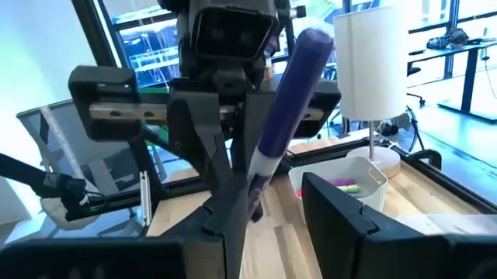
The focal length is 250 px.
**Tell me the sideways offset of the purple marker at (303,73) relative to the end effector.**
right: 0.6 centimeters

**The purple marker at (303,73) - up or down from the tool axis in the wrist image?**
up

